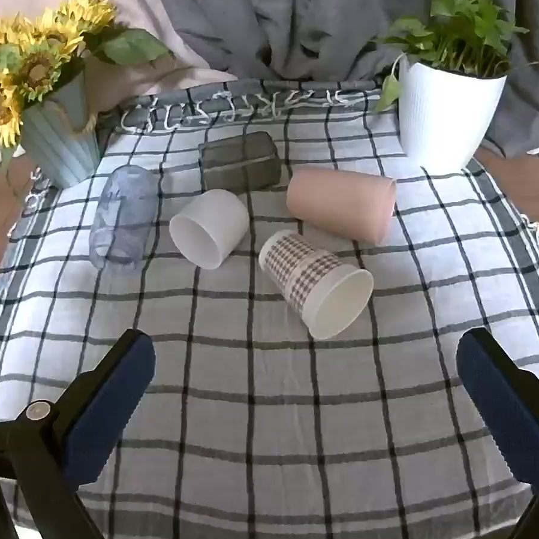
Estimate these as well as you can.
Q1. How wide must the gripper open to fit around the checked paper cup @ (328, 291)? Report lengths in mm.
A1. About 57 mm.

Q2. How wide must the gripper open to fit around the pink cup @ (351, 204)? Report lengths in mm.
A2. About 66 mm.

Q3. length the pink cup @ (351, 204) please
Report lengths in mm.
A3. About 111 mm.

Q4. Along the viewing direction, how far away is the checked paper cup @ (328, 291)? Report lengths in mm.
A4. About 284 mm.

